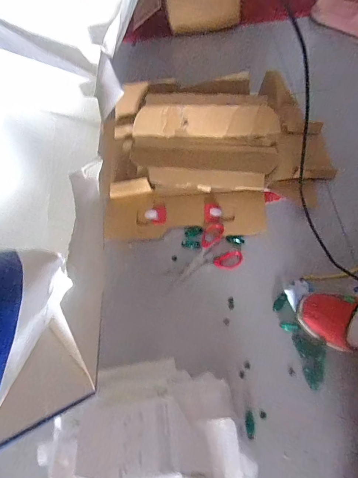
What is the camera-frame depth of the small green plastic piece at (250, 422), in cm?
44.8
